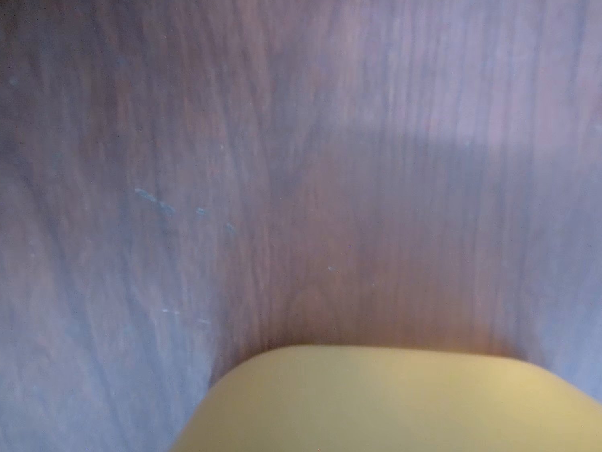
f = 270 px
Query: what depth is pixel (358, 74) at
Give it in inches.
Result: 3.2 in
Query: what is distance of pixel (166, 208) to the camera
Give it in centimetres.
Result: 9.2 cm
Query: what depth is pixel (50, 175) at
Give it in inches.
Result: 3.6 in
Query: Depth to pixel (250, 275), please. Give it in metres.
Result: 0.093 m
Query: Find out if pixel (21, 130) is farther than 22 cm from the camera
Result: no
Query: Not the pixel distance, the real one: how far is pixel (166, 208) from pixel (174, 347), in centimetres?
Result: 4.6 cm
